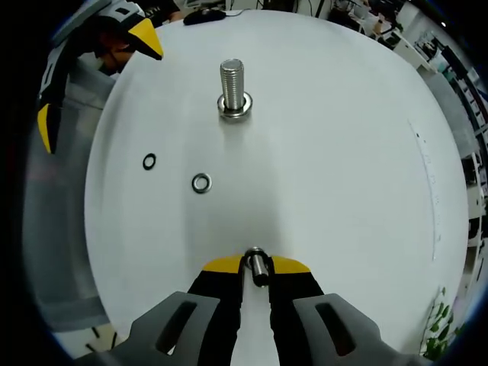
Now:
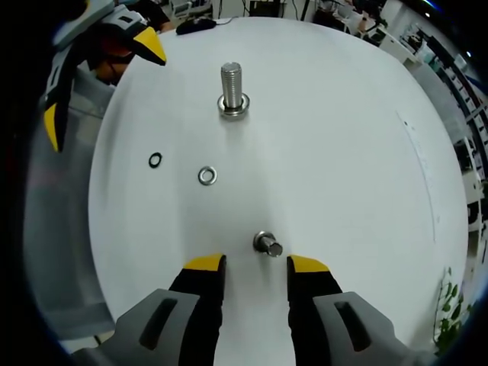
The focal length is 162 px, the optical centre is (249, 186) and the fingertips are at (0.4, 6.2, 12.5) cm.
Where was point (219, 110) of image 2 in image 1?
[219, 110]
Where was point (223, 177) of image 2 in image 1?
[219, 185]
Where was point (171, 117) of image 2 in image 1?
[169, 115]
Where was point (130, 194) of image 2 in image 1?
[124, 196]
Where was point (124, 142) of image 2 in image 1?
[121, 139]
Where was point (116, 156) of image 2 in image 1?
[112, 154]
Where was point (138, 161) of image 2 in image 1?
[134, 160]
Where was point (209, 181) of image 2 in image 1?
[204, 189]
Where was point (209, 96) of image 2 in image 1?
[210, 93]
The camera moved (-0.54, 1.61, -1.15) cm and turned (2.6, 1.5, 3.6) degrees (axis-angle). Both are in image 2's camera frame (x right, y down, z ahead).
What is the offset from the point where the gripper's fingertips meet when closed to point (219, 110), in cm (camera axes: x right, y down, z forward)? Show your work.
In image 1: (219, 110)
Lens distortion: too large to triangulate
Estimated depth ≈ 16.4 cm
Right of the camera ≈ -3.3 cm
Down from the camera ≈ -8.5 cm
From the fingertips = (right, down, depth) − fingertips = (-3.3, -8.5, 16.4) − (0.4, 6.2, 12.5) = (-3.7, -14.7, 3.9) cm
Between the fingers? no
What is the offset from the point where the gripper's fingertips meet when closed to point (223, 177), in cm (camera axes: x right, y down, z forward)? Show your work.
In image 1: (219, 185)
Lens distortion: small
Corrected for the turn = (219, 185) rotated by (-2.6, -1.5, -3.6) degrees = (215, 194)
Shift in y = 194 − 177 = 17 px
Pixels from centre = 194 − 186 = 8 px
Depth = (focal length × move down − pixels from centre × move ahead) ÷ shift = (162 × 1.61 − 8 × (-1.15)) ÷ 17 = (260.82 − (-9.2)) ÷ 17 = 270.02 ÷ 17 = 15.9 cm
Right of the camera = (x − centre x) × depth ÷ focal length = (223 − 249) × 15.9 ÷ 162 = -2.6 cm
Down from the camera = (y − centre y) × depth ÷ focal length = (177 − 186) × 15.9 ÷ 162 = -0.9 cm
From the fingertips = (right, down, depth) − fingertips = (-2.6, -0.9, 15.9) − (0.4, 6.2, 12.5) = (-3.0, -7.1, 3.4) cm
Between the fingers? no
